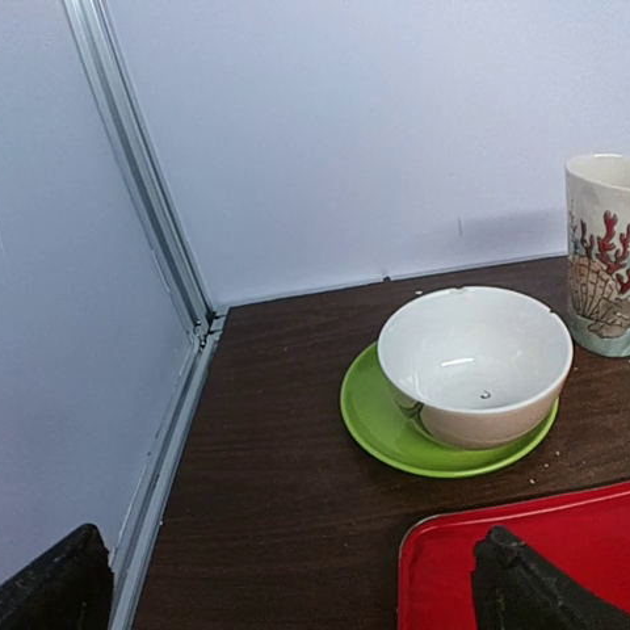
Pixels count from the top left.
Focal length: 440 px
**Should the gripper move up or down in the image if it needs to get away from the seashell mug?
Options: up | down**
down

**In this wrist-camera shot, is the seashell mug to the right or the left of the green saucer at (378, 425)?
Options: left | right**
right

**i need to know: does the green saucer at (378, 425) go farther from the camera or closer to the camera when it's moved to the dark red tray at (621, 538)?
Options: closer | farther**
closer

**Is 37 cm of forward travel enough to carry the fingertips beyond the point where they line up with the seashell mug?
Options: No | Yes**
Yes

